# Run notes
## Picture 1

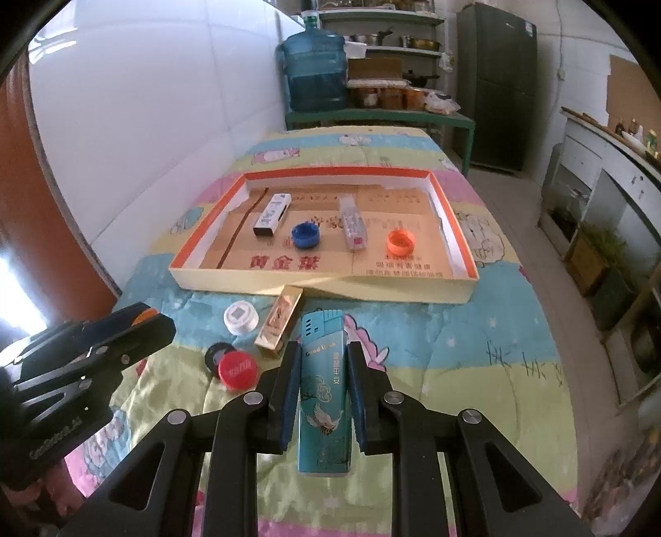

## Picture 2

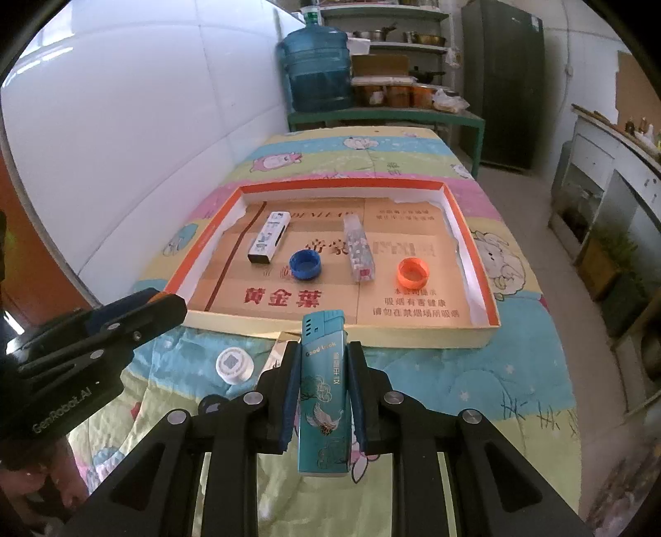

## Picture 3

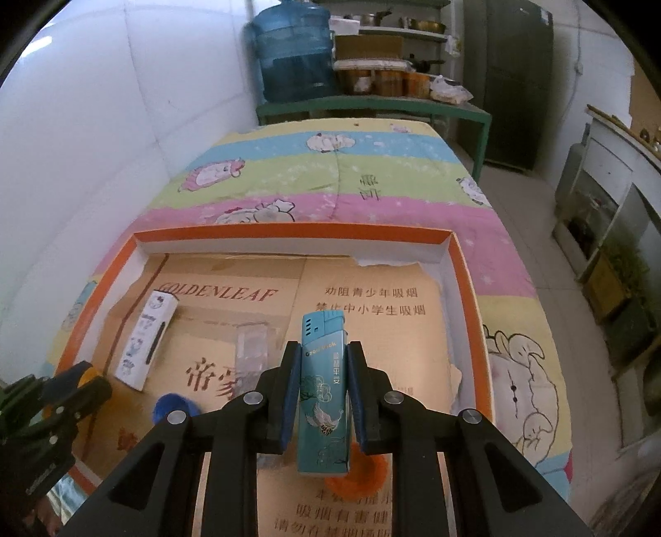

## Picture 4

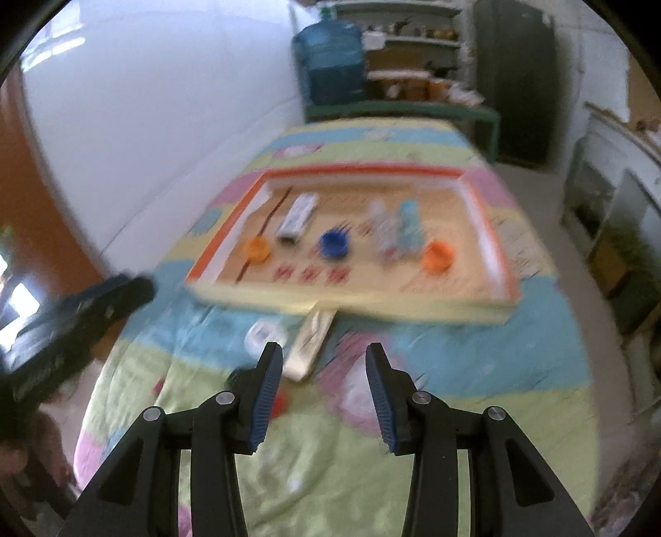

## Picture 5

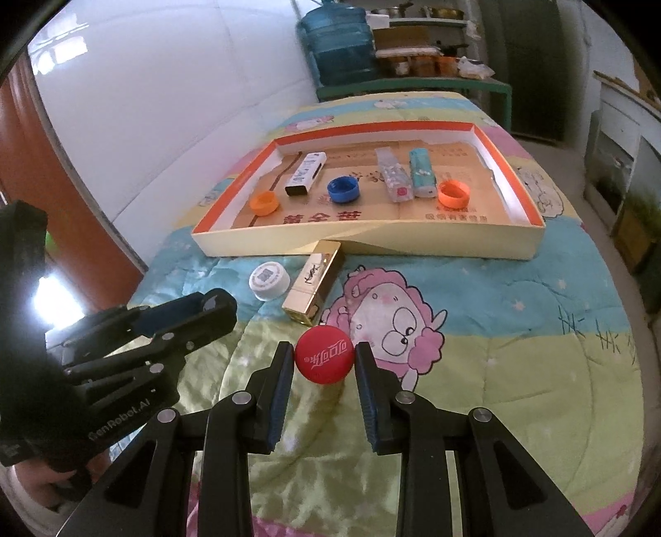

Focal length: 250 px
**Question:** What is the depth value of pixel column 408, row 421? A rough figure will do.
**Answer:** Its depth is about 67 mm.

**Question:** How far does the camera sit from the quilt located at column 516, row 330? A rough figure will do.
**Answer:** Close to 122 mm.

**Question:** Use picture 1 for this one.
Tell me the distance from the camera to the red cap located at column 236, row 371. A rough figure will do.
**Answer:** Roughly 167 mm.

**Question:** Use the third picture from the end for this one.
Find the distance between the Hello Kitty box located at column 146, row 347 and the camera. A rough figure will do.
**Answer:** That's 139 mm.

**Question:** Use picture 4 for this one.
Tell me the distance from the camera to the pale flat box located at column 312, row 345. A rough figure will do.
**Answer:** Depth: 181 mm.

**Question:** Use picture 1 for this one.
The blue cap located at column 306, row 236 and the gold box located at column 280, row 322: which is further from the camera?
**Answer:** The blue cap.

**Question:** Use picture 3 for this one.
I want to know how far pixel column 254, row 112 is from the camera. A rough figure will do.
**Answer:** About 686 mm from the camera.

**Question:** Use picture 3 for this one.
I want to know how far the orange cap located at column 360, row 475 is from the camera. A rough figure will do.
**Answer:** The orange cap located at column 360, row 475 sits about 98 mm away.

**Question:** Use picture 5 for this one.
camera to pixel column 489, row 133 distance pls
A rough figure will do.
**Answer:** 296 mm, roughly.

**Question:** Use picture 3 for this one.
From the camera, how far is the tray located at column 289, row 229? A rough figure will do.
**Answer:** Maybe 188 mm.

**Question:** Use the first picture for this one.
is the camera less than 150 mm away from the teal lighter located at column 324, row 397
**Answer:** yep

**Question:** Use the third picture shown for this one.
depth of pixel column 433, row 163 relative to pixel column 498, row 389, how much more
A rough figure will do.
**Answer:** Close to 194 mm.

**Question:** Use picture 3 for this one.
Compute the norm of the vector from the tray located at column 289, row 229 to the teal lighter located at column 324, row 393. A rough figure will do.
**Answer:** approx 123 mm

